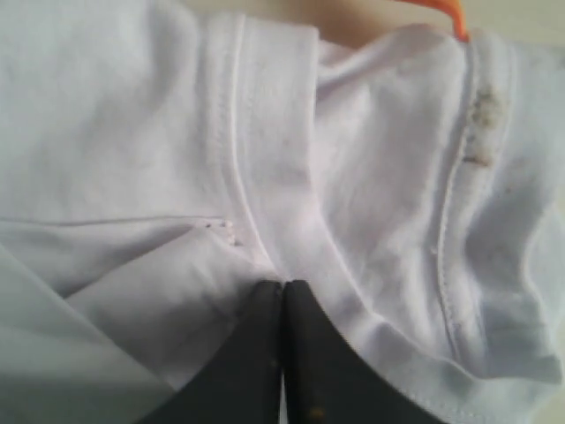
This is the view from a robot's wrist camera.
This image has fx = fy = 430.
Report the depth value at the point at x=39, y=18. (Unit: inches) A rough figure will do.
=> Around 4 inches
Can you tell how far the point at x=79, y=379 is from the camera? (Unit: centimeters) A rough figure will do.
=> Around 10 centimeters
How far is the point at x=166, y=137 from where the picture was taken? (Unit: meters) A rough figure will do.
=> Around 0.11 meters
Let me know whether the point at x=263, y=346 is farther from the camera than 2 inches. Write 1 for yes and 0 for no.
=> 1
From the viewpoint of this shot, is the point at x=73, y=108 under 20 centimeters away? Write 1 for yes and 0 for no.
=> 1
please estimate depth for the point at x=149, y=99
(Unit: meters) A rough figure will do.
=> Around 0.10 meters
